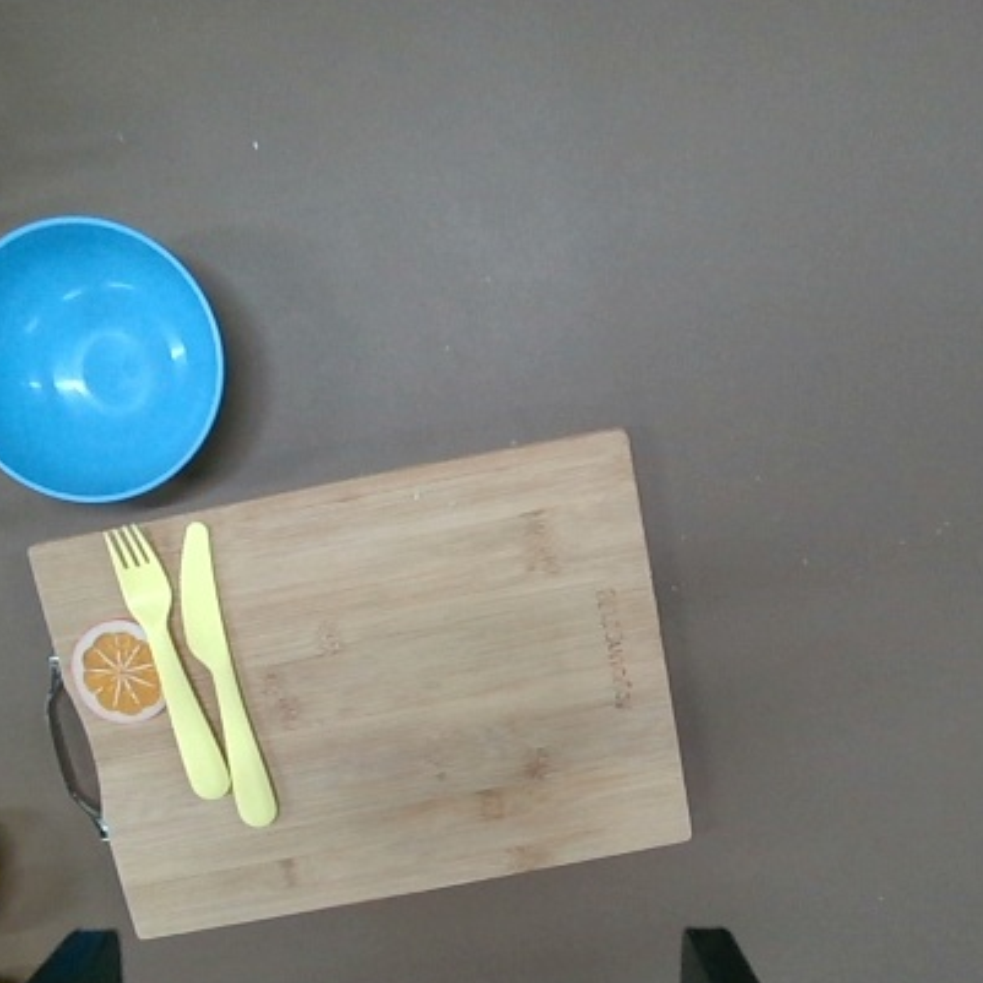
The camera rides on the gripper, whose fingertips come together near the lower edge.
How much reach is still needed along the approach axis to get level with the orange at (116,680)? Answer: roughly 356 millimeters
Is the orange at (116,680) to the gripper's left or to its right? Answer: left
